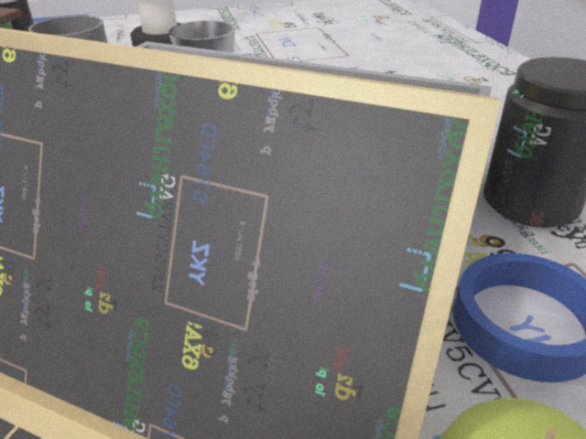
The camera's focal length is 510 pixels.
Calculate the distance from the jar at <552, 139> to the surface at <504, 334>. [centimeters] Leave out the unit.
16.3

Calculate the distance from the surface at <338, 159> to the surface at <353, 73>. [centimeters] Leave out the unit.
35.1

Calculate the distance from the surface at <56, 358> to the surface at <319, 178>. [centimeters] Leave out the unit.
18.1

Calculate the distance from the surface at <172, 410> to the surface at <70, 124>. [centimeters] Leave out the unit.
15.0

